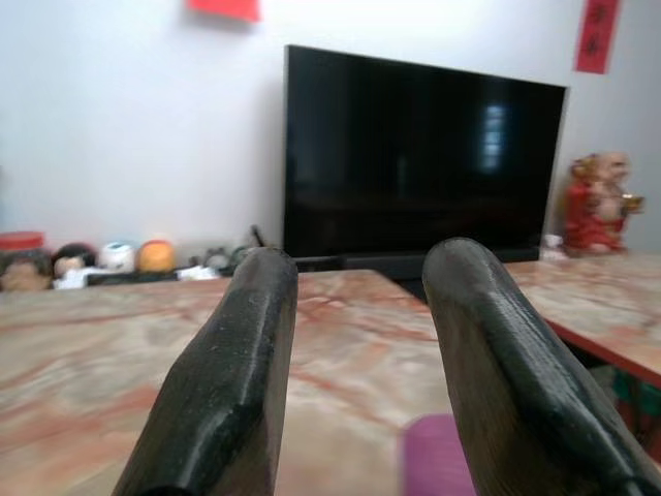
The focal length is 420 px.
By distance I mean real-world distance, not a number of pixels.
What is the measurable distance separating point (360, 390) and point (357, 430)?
6.5 cm

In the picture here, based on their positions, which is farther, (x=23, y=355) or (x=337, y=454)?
(x=23, y=355)

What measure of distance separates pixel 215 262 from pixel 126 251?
25.0cm

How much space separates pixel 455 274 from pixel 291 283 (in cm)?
3.6

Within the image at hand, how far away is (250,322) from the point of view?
6.7 centimetres

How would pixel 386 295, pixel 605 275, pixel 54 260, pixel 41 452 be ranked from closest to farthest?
pixel 41 452 < pixel 386 295 < pixel 605 275 < pixel 54 260

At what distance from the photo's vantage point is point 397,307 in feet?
2.214

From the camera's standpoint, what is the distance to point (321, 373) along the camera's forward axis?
46.7 centimetres

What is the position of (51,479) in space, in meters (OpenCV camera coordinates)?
(-0.215, 0.178, 0.308)

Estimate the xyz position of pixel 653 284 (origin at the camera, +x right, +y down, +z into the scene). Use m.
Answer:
(0.722, 0.091, 0.923)

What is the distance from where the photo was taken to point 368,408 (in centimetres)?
41.0

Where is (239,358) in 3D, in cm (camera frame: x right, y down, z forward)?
(-1.4, 1.7, 6.0)

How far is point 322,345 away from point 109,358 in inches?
10.02

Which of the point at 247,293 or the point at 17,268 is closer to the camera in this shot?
the point at 247,293

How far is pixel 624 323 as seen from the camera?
69.2 centimetres

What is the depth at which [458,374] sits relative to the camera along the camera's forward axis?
3.26 inches

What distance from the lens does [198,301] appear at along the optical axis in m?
0.662

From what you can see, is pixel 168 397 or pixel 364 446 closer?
pixel 168 397

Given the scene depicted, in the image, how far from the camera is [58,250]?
113.6cm

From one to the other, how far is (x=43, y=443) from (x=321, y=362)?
275mm

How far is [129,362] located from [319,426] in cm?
24.3

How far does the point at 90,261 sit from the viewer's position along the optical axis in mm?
1132

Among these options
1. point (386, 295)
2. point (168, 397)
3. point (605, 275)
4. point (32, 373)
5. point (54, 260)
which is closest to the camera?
point (168, 397)
